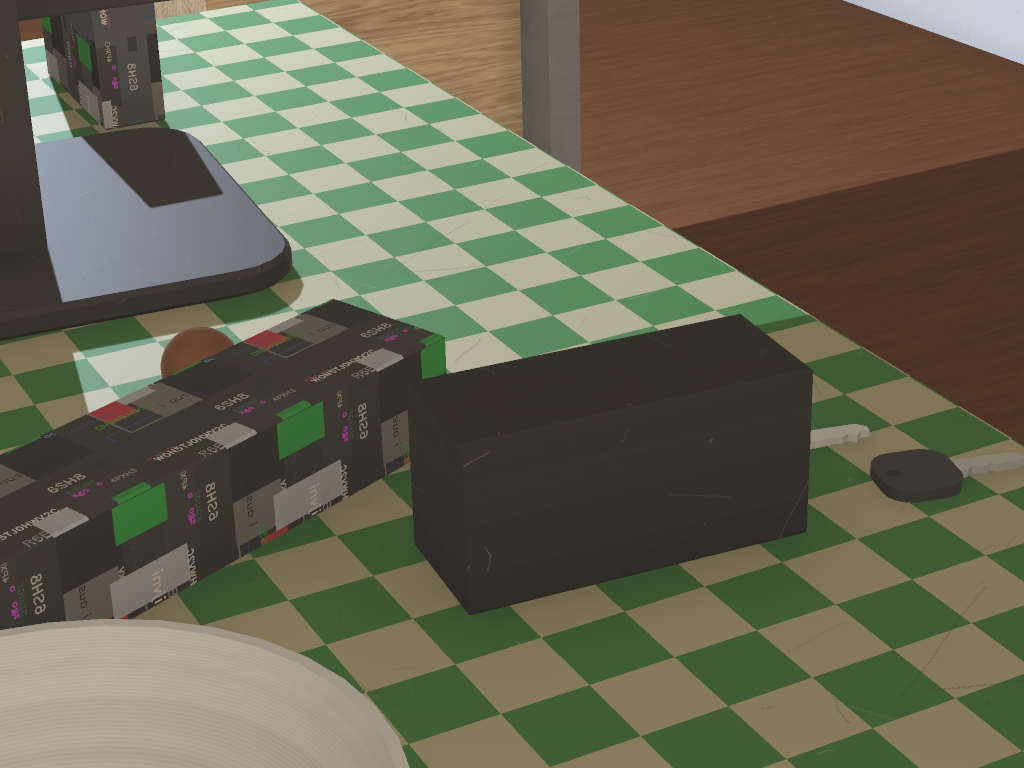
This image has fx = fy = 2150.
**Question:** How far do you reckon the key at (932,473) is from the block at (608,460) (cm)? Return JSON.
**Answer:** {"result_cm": 11.4}

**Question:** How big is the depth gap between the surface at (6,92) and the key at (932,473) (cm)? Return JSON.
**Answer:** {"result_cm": 12.8}

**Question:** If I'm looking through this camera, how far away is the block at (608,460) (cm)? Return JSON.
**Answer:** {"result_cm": 57.0}

